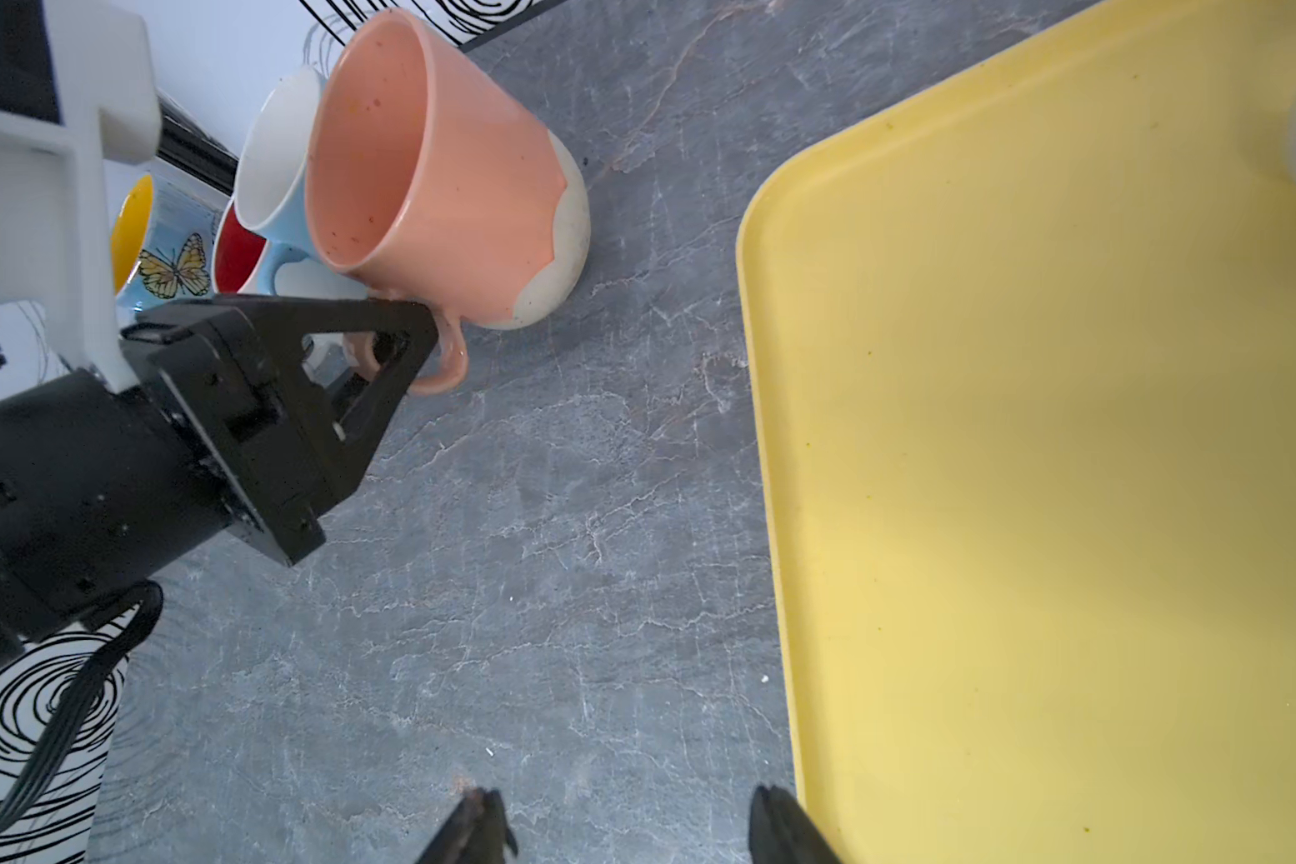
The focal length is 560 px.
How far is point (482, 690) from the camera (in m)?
0.291
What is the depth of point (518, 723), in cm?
27.5
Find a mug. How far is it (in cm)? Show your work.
Location: (446, 196)
Edge pixels: (330, 266), (528, 112)
Apparent span = sqrt((528 - 330)**2 + (266 - 112)**2) = 251 px
Physical span ~ 9.8 cm
Depth = focal length * physical span / apparent span = 560 * 9.8 / 251 = 21.9 cm
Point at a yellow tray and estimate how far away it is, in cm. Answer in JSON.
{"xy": [1096, 356], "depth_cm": 17.2}
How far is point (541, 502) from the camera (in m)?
0.290
